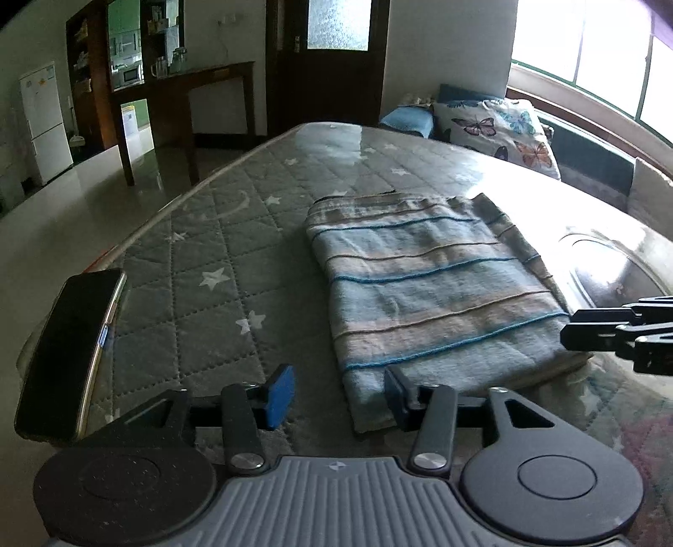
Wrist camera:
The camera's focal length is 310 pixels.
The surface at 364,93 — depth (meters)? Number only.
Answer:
1.9
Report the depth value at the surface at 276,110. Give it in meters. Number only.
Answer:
2.1
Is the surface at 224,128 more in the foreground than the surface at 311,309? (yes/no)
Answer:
no
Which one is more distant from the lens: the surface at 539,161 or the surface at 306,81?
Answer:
surface at 306,81
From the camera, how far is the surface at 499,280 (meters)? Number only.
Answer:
0.2
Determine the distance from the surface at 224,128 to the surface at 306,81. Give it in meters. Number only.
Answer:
0.8
